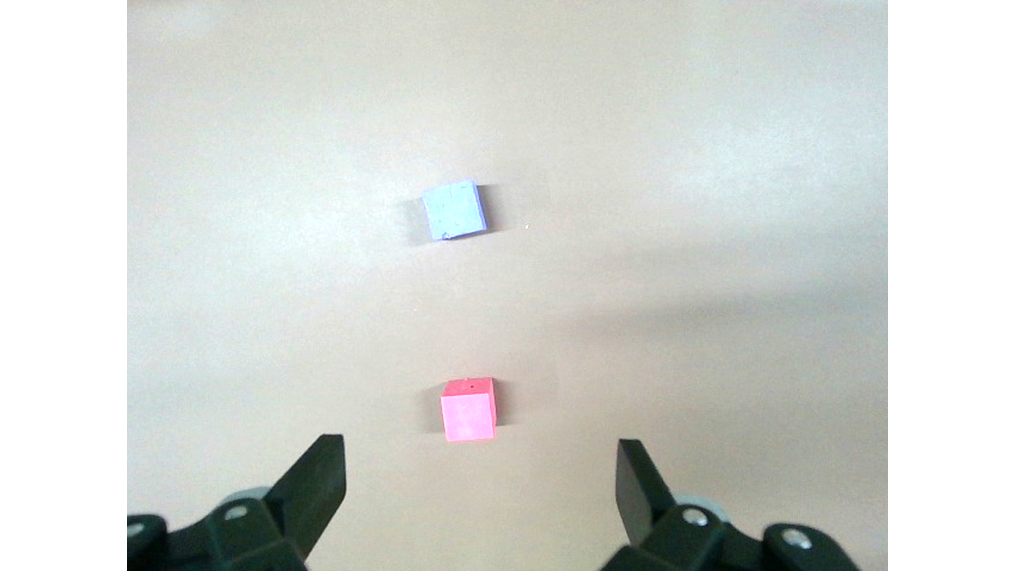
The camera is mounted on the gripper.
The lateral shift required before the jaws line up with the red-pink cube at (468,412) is 0.043 metres left.
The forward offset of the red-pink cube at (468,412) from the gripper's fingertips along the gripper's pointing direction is 0.401 metres.
